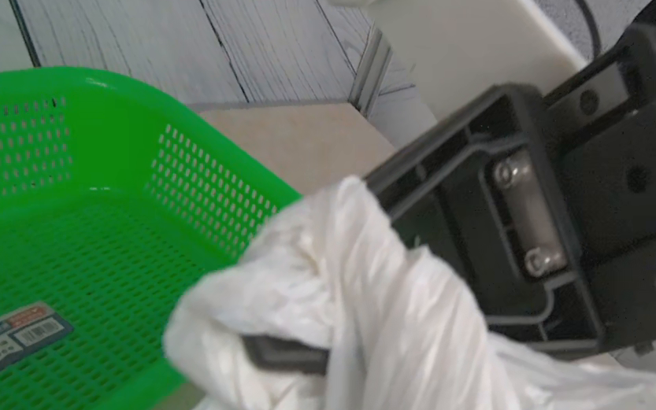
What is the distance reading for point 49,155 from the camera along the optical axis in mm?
509

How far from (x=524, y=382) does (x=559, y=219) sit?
43 mm

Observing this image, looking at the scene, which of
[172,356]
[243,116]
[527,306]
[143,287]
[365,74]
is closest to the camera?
[172,356]

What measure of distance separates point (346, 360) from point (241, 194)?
417 mm

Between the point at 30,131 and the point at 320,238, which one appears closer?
the point at 320,238

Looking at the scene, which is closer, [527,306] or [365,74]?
[527,306]

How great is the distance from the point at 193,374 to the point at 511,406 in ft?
0.166

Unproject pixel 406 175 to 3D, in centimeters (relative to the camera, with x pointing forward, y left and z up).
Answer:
(11.3, -1.7, 0.5)

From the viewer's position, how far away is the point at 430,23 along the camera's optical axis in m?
0.148

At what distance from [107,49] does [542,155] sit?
60.6cm

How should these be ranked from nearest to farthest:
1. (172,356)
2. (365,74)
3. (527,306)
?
(172,356) → (527,306) → (365,74)

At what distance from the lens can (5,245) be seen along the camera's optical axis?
47.5cm

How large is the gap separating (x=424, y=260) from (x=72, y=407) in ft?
1.204

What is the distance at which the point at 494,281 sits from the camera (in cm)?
11.8

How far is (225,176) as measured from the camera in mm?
504

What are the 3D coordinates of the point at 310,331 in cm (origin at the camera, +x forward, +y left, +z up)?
(8.8, 0.2, -2.0)

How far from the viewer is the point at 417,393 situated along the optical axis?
0.079 metres

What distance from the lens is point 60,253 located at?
0.482 metres

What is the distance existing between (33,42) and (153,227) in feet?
0.667

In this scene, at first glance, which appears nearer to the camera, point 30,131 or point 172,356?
point 172,356

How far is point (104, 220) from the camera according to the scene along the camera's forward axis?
0.521 m

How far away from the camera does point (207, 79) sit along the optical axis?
737 mm

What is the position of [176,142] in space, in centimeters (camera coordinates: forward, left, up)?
(52.0, 12.0, 4.4)
